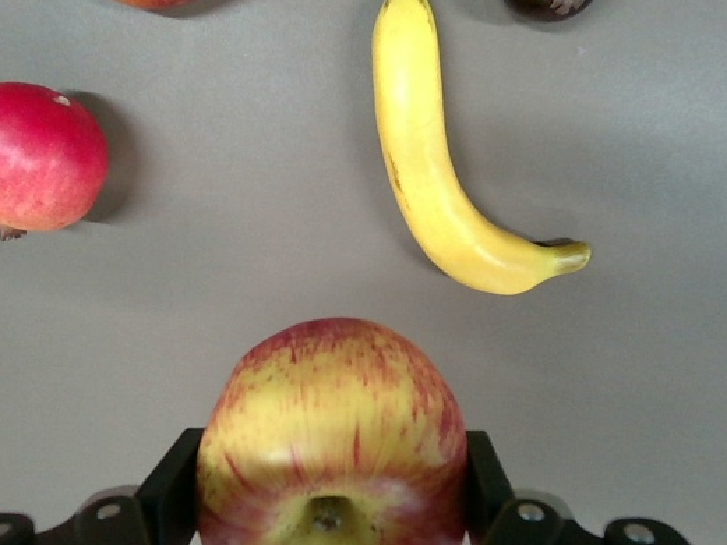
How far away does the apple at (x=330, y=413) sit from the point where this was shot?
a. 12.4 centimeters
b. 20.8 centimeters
a
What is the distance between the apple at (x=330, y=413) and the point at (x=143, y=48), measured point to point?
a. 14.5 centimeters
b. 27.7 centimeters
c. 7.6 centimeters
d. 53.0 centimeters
b
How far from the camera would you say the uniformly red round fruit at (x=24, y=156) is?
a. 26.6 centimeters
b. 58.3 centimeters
a
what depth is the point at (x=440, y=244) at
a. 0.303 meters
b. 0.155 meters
a
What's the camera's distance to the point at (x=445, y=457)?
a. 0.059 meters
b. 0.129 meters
b
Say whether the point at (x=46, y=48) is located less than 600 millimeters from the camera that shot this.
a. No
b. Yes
b
